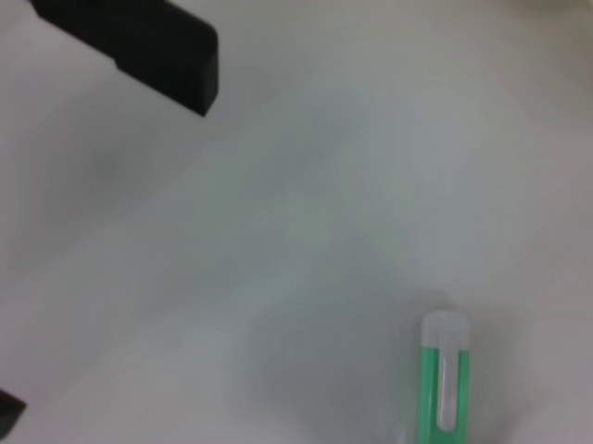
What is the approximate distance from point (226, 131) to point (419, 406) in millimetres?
122

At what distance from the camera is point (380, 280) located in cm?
20.3

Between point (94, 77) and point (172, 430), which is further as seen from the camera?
point (94, 77)

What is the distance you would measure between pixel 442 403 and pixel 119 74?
17.3 centimetres

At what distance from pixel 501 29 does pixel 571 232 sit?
0.082 m

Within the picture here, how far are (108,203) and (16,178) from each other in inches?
1.53

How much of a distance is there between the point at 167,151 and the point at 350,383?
11.1 centimetres

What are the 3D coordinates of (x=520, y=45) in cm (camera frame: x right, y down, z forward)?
(8.3, -6.8, 21.6)

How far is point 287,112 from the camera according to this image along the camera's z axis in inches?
8.56

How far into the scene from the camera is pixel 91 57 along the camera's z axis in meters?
0.228

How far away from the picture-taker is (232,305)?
20.5 centimetres

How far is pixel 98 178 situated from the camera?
21.8cm

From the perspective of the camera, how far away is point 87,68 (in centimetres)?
22.7

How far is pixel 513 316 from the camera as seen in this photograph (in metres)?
0.198

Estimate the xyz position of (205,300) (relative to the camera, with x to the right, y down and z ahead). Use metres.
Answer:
(-0.036, 0.028, 0.206)

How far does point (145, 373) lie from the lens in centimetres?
20.3

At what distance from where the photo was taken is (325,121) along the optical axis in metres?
0.216

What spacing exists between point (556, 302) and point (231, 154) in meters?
0.129

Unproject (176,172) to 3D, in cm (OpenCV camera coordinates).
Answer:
(-4.9, -2.0, 21.6)
